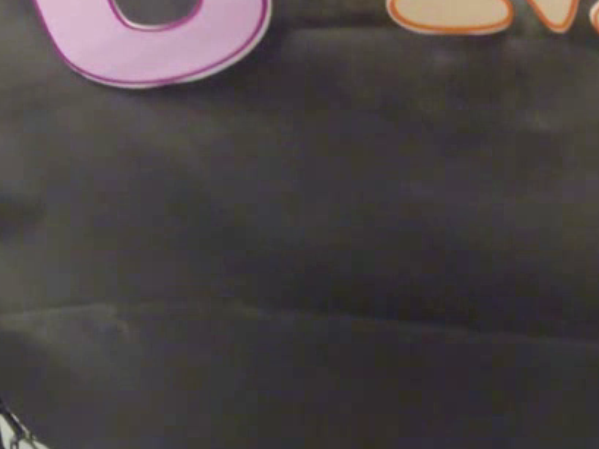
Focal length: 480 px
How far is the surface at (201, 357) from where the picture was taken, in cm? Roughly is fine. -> 53cm from the camera.
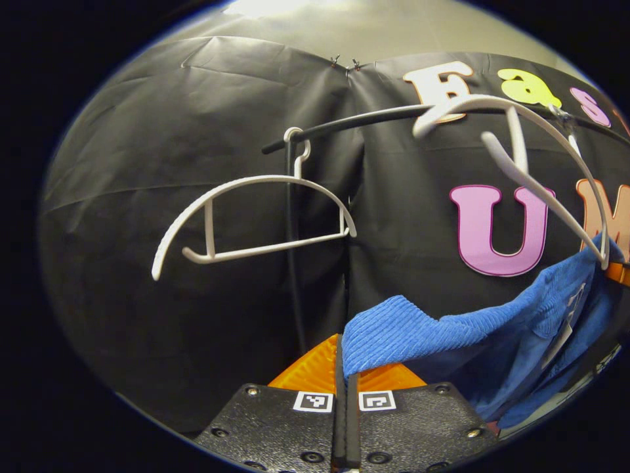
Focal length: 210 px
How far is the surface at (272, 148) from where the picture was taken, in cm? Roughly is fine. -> 29cm from the camera.
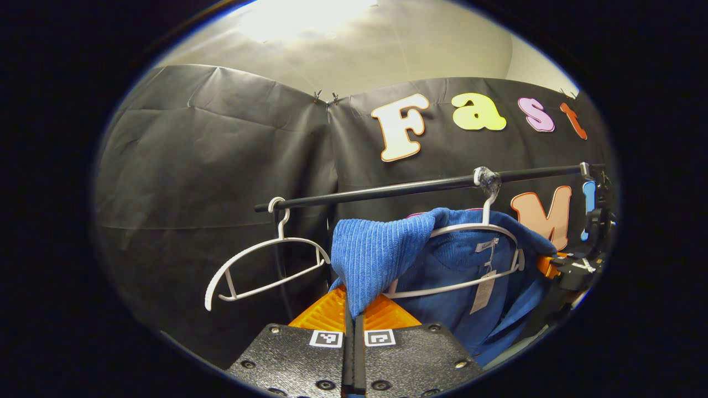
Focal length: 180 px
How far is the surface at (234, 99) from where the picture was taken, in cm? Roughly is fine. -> 43cm from the camera.
